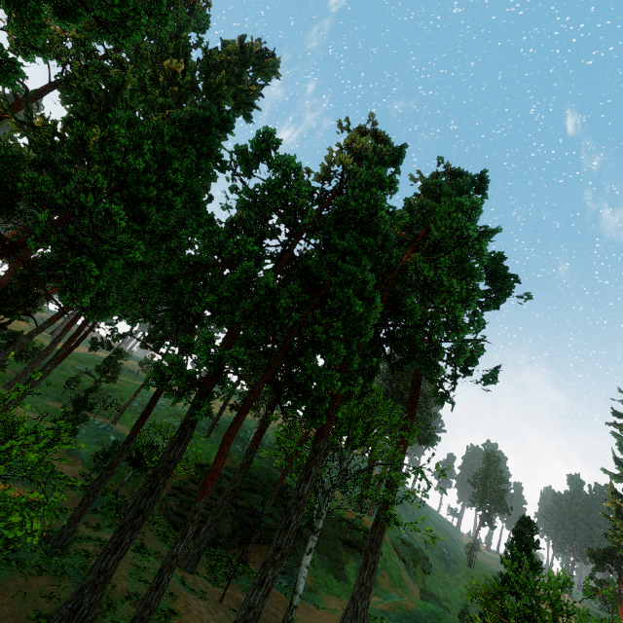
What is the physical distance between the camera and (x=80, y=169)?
3059 centimetres

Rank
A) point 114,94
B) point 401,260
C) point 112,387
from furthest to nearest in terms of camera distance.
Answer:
1. point 112,387
2. point 114,94
3. point 401,260

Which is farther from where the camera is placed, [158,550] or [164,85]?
[164,85]

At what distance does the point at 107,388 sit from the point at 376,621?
52.6m

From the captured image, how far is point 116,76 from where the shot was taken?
3734 centimetres

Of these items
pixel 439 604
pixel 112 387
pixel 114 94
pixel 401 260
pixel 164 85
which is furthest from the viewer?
pixel 112 387

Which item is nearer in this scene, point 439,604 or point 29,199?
point 29,199

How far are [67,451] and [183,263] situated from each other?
2632cm

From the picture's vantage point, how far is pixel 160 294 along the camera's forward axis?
55.9 feet

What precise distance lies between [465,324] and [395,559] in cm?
3789

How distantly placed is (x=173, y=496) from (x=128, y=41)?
34.8 m

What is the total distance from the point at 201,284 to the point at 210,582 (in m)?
20.6

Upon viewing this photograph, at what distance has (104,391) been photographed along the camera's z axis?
2142 inches

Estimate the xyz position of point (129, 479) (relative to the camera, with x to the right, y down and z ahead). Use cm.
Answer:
(-1834, 1696, 3147)

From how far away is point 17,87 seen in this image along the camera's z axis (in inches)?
444

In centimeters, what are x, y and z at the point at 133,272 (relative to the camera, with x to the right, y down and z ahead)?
(-909, -202, 1595)

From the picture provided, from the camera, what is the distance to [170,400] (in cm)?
6306

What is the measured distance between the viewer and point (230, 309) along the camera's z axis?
16.9m

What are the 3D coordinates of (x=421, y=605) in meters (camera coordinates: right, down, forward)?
(10.90, 29.05, 30.73)

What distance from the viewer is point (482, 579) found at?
6125 centimetres

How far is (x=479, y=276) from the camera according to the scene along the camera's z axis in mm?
26438

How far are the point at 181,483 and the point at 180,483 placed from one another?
101 millimetres

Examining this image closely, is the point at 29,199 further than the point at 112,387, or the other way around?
the point at 112,387
